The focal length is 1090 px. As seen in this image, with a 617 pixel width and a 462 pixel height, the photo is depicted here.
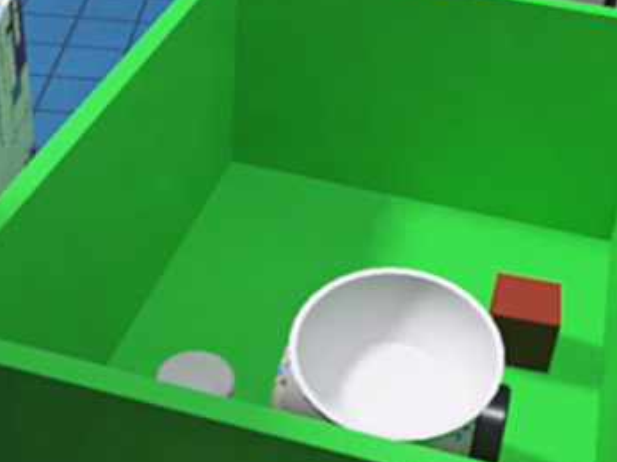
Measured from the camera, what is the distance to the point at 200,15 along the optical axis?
65.4cm

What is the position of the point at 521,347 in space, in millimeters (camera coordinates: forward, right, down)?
(641, 125, 68)

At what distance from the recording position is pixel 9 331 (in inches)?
19.28

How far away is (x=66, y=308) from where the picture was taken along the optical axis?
55.0cm

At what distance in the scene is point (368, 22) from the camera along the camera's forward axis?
0.708 metres

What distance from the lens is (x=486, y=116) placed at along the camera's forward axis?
726 mm

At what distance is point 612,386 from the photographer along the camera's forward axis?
58.8 centimetres

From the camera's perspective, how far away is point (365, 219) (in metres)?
0.759

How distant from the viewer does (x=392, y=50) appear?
0.716m

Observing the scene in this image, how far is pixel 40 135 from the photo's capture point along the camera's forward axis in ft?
2.690
